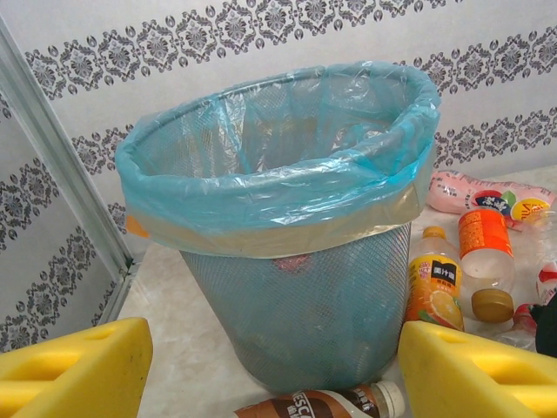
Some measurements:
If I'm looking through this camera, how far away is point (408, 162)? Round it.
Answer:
~21 cm
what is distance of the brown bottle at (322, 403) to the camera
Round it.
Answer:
~31 cm
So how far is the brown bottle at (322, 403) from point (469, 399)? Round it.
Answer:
~28 cm
